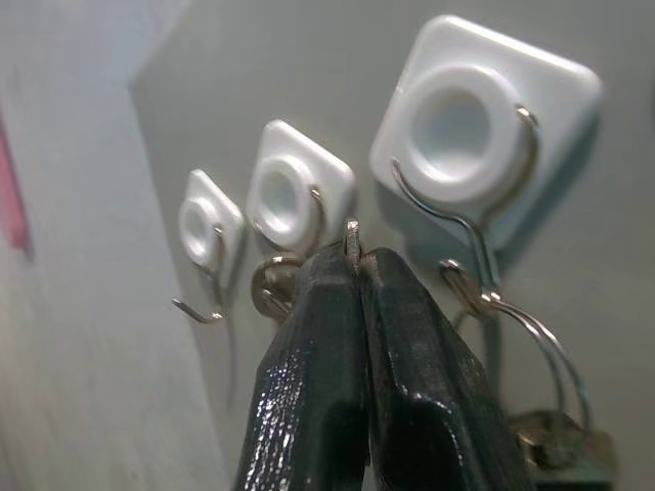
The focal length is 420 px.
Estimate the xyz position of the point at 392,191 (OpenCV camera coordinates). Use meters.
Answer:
(0.018, -0.014, 0.117)

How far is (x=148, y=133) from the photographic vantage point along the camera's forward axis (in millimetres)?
224

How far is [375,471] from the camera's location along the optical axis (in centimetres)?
6.4

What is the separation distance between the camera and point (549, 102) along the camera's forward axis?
81 millimetres

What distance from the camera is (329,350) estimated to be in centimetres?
6.3

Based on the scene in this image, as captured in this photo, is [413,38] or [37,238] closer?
[413,38]

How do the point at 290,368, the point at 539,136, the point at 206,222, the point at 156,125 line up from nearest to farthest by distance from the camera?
the point at 290,368 → the point at 539,136 → the point at 206,222 → the point at 156,125

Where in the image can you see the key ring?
(353,238)

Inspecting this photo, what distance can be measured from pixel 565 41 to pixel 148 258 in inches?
9.59

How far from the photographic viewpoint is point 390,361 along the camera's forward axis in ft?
0.20

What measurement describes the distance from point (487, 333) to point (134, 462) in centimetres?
41.1

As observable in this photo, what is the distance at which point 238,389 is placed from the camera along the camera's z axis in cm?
21.3

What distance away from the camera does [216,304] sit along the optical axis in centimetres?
20.7

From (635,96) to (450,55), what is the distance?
3.7 cm

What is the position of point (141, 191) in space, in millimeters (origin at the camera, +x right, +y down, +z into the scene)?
(-110, -30, 245)

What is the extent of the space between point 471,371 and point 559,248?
41 millimetres

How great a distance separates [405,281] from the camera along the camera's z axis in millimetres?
80
